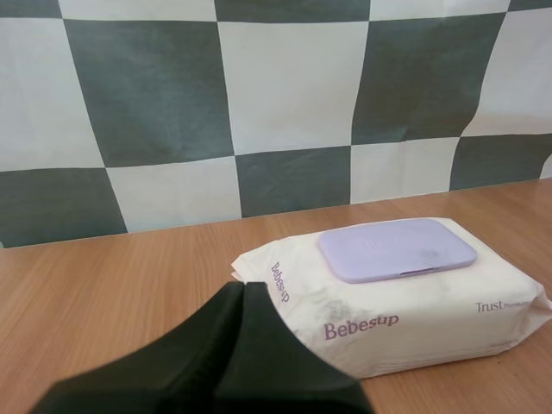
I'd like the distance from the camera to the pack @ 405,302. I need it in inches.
8.5 in

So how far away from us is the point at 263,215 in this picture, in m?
0.462 m

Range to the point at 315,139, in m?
0.434 m

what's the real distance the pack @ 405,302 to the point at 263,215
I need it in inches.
10.7 in

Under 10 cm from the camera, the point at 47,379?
no

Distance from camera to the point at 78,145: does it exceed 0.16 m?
yes

